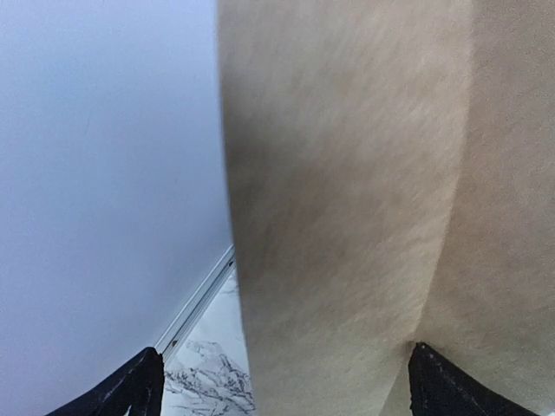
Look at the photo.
more distant of the spot at pixel (441, 349) / the spot at pixel (50, 81):
the spot at pixel (50, 81)
the spot at pixel (81, 393) depth (from camera):
18.8 cm
depth at the spot at pixel (122, 245):
23.9 cm
depth of the spot at pixel (166, 386):
20.6 cm
which nearer the spot at pixel (506, 293) vs the spot at pixel (171, 345):
the spot at pixel (506, 293)
